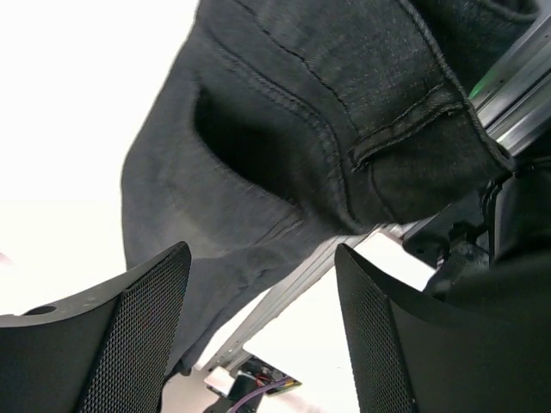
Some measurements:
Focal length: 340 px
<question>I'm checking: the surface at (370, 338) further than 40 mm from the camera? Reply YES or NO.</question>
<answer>YES</answer>
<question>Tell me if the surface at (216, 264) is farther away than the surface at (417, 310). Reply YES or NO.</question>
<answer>YES</answer>
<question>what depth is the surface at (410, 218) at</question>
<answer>About 202 mm</answer>
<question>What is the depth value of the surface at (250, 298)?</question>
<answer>About 408 mm</answer>
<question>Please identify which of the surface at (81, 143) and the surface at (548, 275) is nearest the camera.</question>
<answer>The surface at (548, 275)</answer>
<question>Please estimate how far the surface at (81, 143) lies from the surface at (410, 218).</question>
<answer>About 332 mm</answer>
